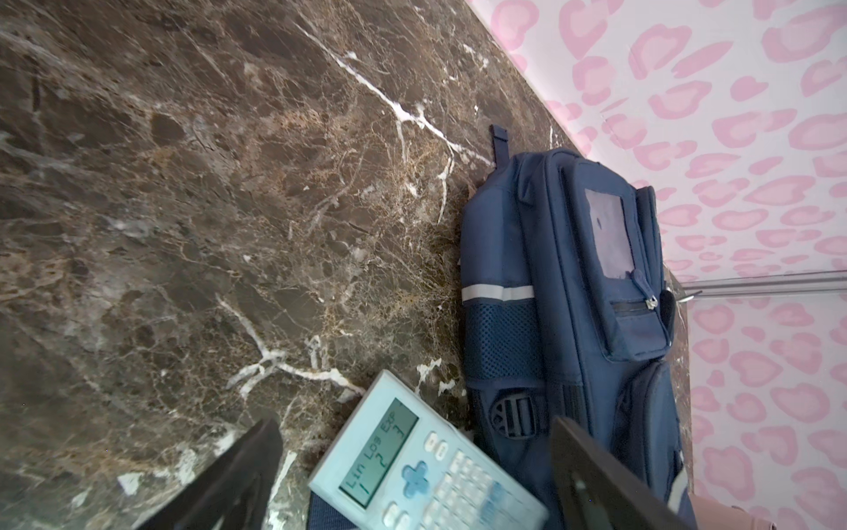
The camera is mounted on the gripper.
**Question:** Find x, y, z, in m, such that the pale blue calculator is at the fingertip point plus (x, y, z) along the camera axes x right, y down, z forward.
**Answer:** (-0.007, 0.080, 0.104)

